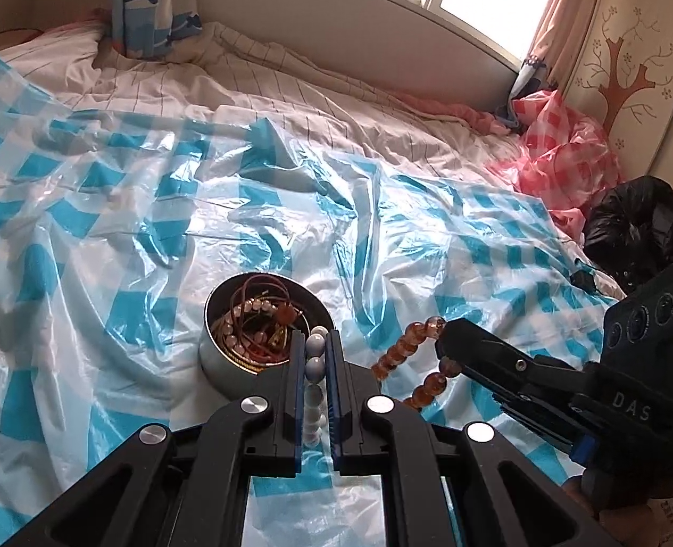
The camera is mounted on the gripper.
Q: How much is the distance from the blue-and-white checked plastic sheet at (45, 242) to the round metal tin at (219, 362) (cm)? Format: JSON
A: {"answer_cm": 19.0}
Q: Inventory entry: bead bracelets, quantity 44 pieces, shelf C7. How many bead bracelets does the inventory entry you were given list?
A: The entry lists 44 pieces.
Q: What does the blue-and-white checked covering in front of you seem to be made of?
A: It seems to be made of thin, shiny plastic.
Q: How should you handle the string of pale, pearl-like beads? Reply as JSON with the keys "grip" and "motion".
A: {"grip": "close gently, just firmly enough that the beads don't slip", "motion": "lift slowly and avoid tugging, so the string doesn't snag or snap"}
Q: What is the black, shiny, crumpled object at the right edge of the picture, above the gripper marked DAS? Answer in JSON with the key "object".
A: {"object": "black plastic bag"}
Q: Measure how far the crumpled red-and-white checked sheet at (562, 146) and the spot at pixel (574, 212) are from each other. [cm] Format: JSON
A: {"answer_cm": 28.8}
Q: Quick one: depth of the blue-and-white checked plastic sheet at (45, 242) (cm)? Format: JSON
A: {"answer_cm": 19.7}
